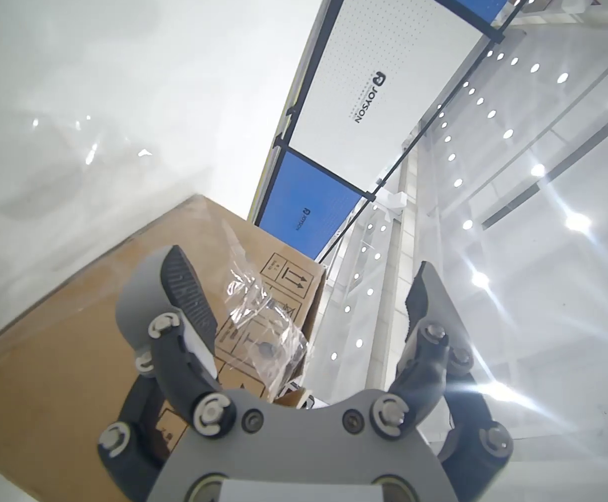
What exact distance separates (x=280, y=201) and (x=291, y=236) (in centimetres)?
50.1

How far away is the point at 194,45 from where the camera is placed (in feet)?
0.480

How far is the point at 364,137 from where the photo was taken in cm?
211.5

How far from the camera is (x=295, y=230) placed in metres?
3.057

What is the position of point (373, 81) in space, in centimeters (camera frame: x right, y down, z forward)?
(53.8, -132.6, 183.3)

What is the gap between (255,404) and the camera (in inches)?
2.45

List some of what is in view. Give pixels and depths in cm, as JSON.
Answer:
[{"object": "box wall", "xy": [79, 339], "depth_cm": 13.4}]

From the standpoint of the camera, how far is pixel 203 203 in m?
0.252

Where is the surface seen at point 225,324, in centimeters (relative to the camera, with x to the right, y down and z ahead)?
(-5.9, 5.6, 17.8)

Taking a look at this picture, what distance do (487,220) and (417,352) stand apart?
6.817 metres

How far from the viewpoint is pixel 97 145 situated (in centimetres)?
12.4

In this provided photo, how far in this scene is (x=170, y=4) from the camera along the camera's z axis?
0.115 m

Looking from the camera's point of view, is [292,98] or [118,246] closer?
[118,246]

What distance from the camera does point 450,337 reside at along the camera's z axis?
8.3cm

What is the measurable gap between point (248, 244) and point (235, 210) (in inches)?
7.93

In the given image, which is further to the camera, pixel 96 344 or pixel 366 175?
pixel 366 175

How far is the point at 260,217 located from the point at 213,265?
9.761ft

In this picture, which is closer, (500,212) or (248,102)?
(248,102)
